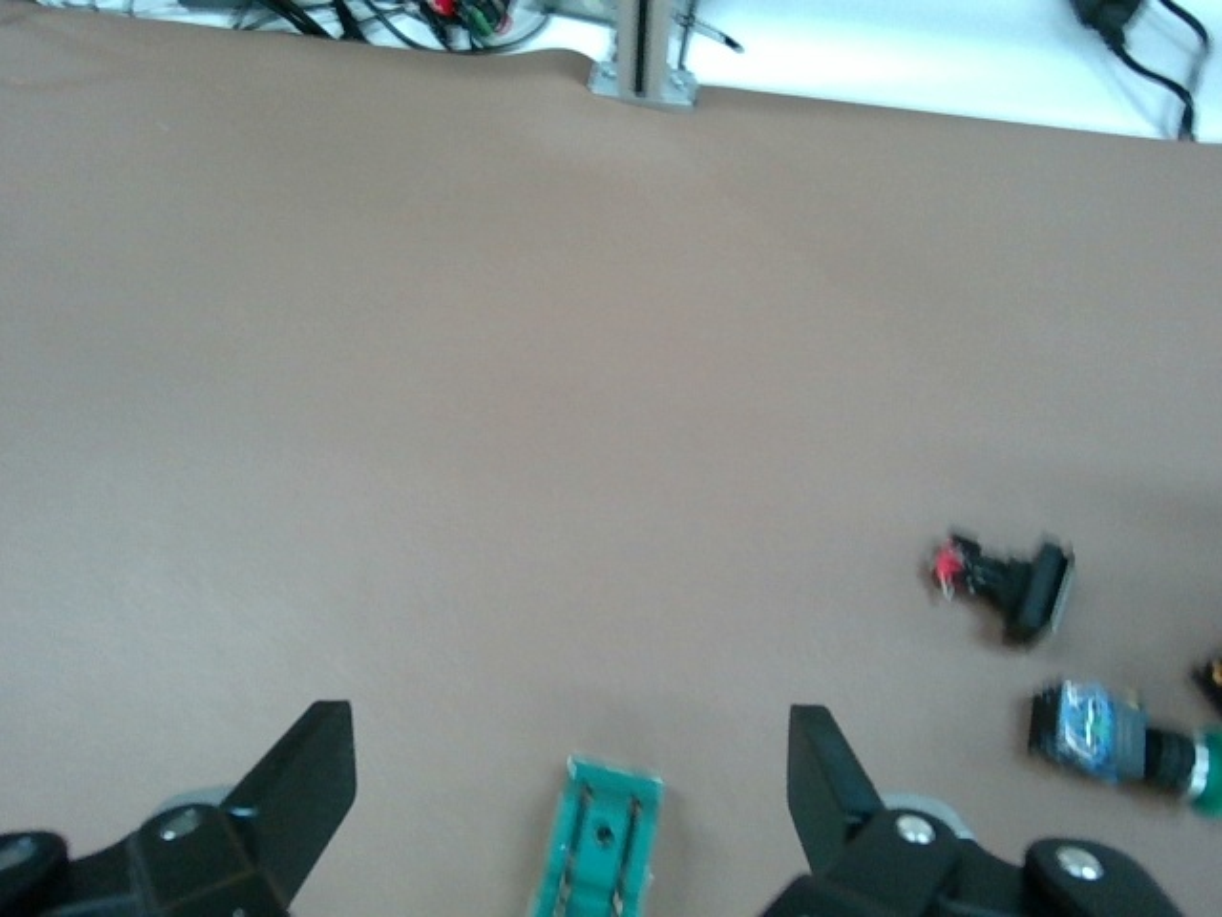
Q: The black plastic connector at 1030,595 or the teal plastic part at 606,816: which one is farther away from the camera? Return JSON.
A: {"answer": "black plastic connector"}
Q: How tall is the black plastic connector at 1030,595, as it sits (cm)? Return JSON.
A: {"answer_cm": 3.5}
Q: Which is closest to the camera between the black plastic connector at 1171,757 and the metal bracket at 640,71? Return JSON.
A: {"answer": "black plastic connector"}
